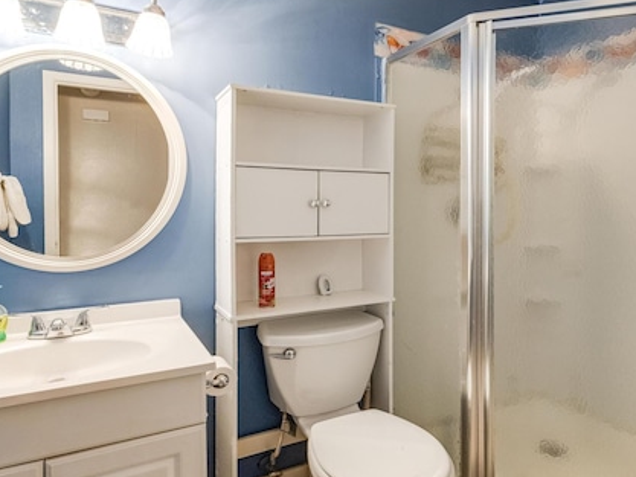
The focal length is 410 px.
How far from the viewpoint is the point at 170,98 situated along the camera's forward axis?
1.35 meters

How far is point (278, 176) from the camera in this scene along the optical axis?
1.40 m

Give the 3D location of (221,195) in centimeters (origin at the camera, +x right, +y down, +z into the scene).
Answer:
(-35, -16, 140)

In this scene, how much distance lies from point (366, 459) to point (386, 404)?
0.44 meters

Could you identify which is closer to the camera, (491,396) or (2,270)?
(2,270)

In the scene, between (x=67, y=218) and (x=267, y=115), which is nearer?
(x=67, y=218)

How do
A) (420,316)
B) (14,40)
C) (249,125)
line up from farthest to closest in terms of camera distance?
(420,316), (249,125), (14,40)

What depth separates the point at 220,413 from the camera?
4.80ft

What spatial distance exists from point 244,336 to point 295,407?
1.03 ft

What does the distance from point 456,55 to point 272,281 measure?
1.11 m

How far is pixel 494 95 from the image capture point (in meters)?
1.53

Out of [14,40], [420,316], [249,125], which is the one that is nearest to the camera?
[14,40]

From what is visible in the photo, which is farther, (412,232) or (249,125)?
(412,232)

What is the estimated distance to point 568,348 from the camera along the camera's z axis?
5.45ft

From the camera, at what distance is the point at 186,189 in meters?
1.41

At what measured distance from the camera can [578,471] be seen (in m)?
1.66

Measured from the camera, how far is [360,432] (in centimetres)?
139

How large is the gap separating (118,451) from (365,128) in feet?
4.76

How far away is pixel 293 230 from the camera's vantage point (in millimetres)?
1444

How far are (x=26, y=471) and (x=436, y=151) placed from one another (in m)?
1.65

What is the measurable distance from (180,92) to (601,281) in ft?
5.52

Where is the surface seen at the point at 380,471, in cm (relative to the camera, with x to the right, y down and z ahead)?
(16, 64, 122)

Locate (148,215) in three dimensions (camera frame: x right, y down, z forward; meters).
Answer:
(-0.59, -0.08, 1.34)
